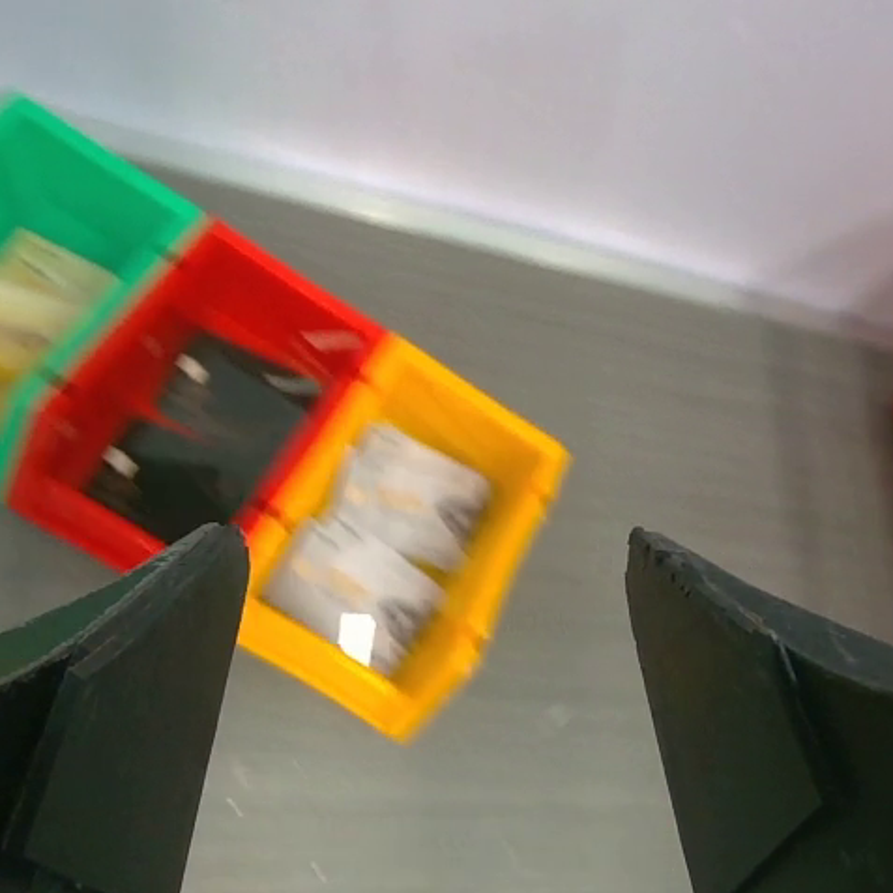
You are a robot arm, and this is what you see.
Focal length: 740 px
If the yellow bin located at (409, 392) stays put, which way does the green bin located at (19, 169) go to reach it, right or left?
Right.

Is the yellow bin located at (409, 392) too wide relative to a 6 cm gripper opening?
Yep.

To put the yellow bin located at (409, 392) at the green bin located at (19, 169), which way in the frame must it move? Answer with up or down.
Up.

